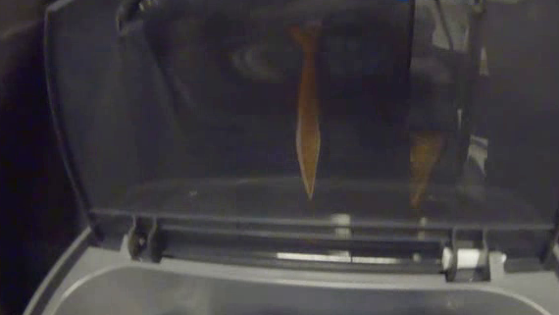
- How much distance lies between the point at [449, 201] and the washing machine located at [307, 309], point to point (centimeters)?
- about 16.7 centimetres
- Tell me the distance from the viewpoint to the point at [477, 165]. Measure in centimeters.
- about 25.1 centimetres
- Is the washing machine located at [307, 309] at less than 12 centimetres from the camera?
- no
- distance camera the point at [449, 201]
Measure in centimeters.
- about 25.7 centimetres
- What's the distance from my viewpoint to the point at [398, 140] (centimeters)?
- about 26.6 centimetres
